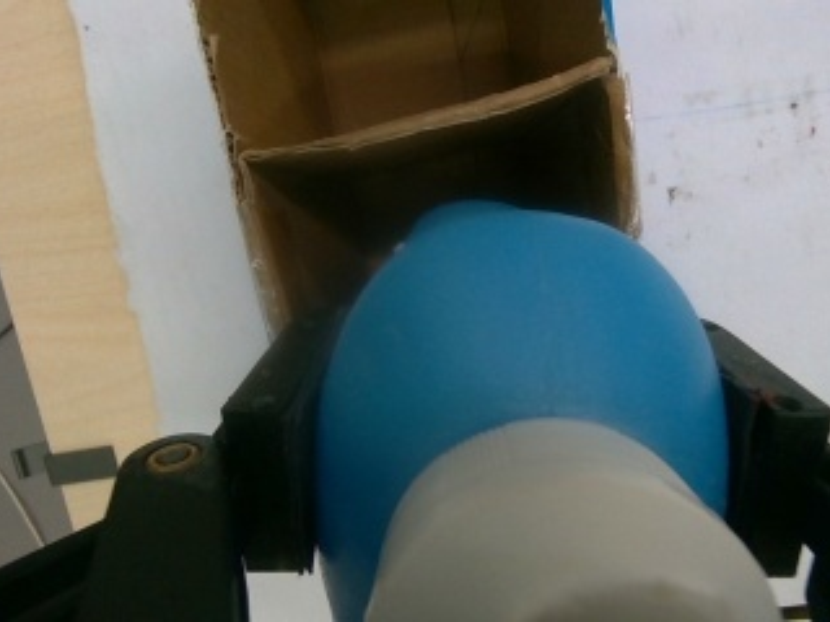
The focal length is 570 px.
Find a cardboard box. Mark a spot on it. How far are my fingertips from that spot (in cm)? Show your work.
Where the fingertips would meet: pixel (491, 349), depth: about 11.4 cm
Cardboard box: pixel (387, 136), depth: about 14.4 cm
Forward = object depth - fingertip depth = 14.4 - 11.4 = 3.0 cm
Right of the fingertips: about -2.4 cm
Down from the fingertips: about -5.2 cm
Total distance = sqrt(forward^2 + right^2 + down^2) = sqrt(3.0^2 + (-2.4)^2 + (-5.2)^2) = 6.5 cm
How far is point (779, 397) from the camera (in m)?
0.078
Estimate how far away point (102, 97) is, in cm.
30.9
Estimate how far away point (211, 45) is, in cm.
14.0
